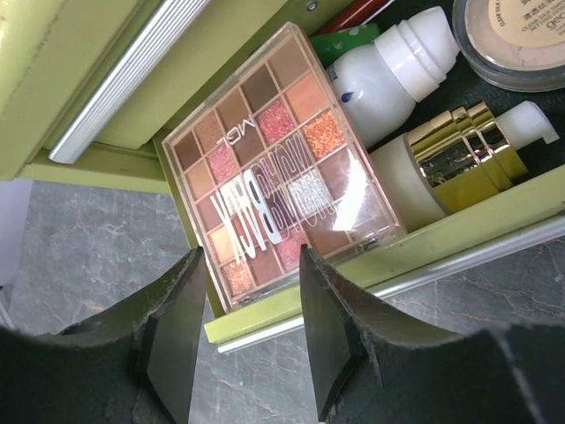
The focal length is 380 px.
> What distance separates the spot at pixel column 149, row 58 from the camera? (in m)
About 0.144 metres from the camera.
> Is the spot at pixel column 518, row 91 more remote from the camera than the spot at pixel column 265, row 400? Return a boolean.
False
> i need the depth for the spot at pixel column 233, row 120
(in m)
0.194 metres or so.
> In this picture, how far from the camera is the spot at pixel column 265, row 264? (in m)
Maybe 0.187 metres.
